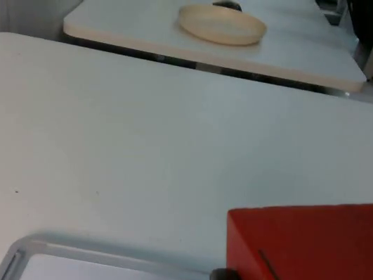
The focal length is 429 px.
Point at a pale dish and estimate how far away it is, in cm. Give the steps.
Position in the image: (222, 24)
Edge pixels: (178, 15), (264, 34)
Span in pixels = √((264 - 178)² + (34 - 15)²) = 88 px
Physical span ≈ 18.7 cm
Depth = focal length × physical span / span in pixels = 429 × 18.7 / 88 = 91.2 cm
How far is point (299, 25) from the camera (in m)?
1.111
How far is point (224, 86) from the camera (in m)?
0.666
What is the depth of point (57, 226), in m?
0.368
